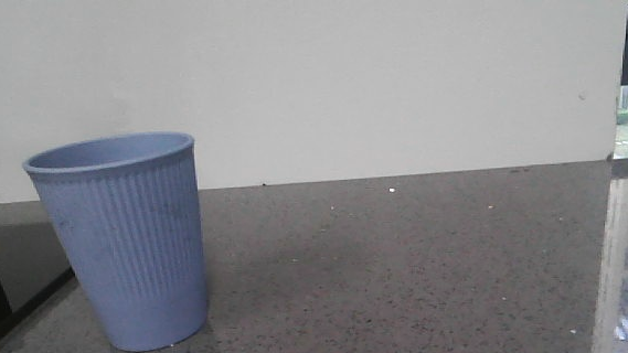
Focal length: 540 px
Question: What is the true length of the light blue ribbed cup at pixel x=128, y=236, not its size in pixels?
a. 196 millimetres b. 312 millimetres c. 123 millimetres
Answer: c

Question: Distance of the gray speckled counter at pixel x=458, y=310 from the lens?
a. 308 millimetres b. 149 millimetres c. 635 millimetres d. 73 millimetres
Answer: a

